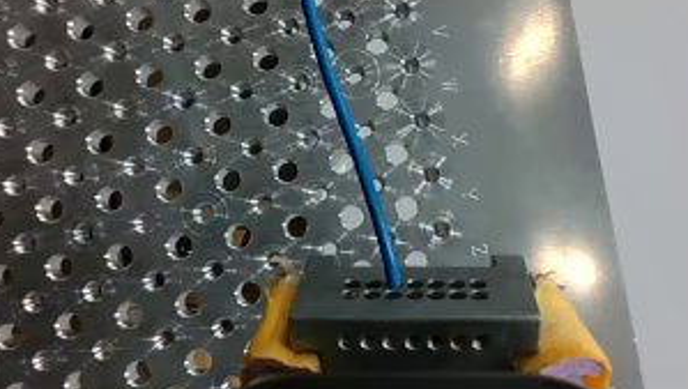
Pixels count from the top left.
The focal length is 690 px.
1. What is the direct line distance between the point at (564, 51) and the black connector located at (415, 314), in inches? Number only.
6.8
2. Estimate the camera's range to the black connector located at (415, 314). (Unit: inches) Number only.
4.1
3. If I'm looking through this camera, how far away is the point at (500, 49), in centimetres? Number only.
24.7
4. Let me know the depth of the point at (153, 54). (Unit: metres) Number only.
0.248
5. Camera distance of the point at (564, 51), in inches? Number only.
9.7
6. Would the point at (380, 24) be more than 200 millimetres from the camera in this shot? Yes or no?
yes
